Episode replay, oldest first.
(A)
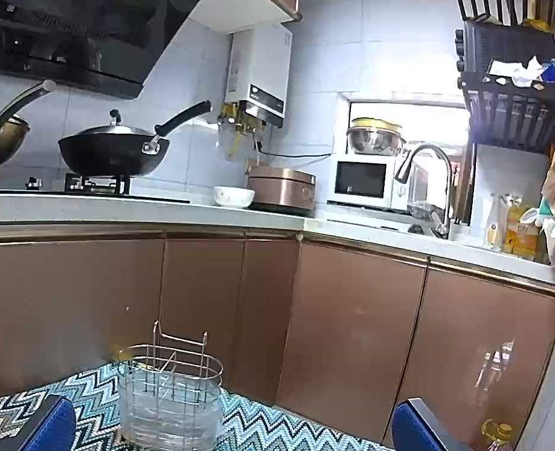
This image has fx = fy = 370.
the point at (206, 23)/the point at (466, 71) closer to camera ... the point at (466, 71)
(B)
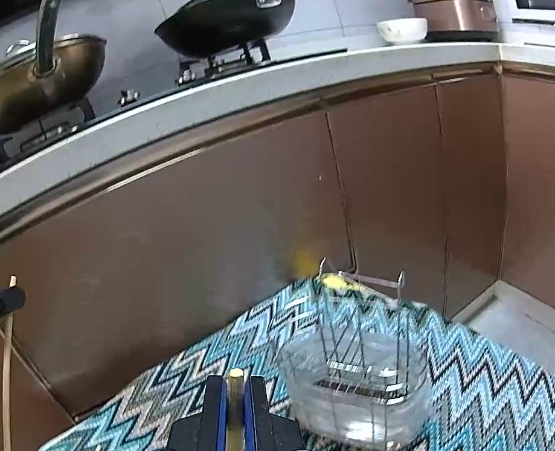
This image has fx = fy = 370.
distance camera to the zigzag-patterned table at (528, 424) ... 1 ft
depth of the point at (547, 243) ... 3 ft
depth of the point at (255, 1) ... 2 ft
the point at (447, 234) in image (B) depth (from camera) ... 3 ft
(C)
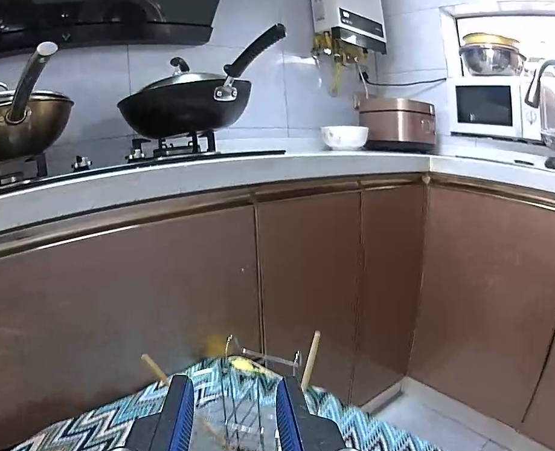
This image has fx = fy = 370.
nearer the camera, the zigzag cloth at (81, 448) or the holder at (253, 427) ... the holder
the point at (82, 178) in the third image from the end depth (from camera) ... 3 ft
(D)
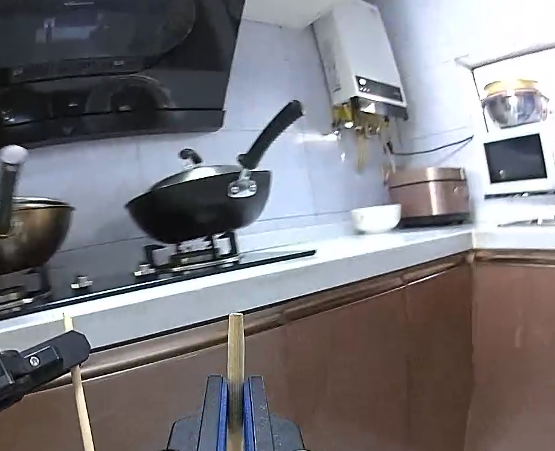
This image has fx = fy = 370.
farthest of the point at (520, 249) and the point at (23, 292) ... the point at (520, 249)
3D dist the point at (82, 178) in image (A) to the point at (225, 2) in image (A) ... 3 ft
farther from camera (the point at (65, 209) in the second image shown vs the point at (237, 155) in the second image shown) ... the point at (237, 155) in the second image shown
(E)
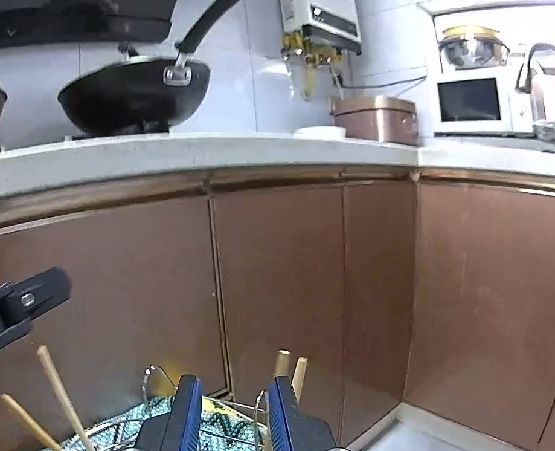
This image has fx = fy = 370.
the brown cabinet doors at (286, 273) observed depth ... 2 ft
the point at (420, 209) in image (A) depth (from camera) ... 5 ft
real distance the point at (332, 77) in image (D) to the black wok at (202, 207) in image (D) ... 3 ft
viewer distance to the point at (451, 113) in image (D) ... 5 ft
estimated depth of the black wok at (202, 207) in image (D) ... 2 ft
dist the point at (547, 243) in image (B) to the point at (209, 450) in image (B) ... 4 ft
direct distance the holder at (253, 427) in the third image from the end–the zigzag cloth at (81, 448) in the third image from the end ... 1 ft
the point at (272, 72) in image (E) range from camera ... 4 ft
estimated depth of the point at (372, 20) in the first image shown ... 6 ft
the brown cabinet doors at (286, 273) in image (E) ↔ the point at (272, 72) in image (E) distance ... 3 ft
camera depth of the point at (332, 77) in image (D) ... 5 ft
